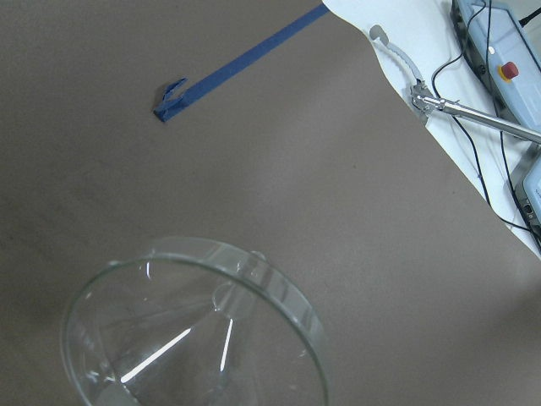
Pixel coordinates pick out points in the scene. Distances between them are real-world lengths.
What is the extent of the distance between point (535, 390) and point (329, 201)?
25.7cm

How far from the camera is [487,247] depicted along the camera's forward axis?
37.7cm

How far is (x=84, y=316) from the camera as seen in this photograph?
19.5cm

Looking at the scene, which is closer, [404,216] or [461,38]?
[404,216]

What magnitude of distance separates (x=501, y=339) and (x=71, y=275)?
1.140ft

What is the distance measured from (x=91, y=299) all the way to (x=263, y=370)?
10.5cm

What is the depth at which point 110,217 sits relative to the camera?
0.706ft

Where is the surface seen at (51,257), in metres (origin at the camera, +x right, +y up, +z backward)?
(-0.109, -0.026, -0.195)

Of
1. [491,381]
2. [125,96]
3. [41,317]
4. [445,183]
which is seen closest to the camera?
[41,317]

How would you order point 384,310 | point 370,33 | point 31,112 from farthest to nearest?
1. point 370,33
2. point 384,310
3. point 31,112

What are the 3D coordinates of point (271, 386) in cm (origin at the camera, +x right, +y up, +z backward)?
(0.1, -10.7, -23.0)

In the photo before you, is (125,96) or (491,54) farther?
(491,54)

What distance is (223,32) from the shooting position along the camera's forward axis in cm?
30.0

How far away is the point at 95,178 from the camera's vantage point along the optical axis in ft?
0.715

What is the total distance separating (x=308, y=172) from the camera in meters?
0.296

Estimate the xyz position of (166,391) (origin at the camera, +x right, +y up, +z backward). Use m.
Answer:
(-0.054, -0.097, -0.203)

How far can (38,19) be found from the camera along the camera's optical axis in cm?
23.1

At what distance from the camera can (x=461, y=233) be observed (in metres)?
0.363

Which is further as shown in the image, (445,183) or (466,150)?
(466,150)

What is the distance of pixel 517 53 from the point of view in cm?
75.4

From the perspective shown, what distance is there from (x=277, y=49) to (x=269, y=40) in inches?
0.39

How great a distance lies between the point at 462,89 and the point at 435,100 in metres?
0.132

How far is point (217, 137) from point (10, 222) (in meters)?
0.130
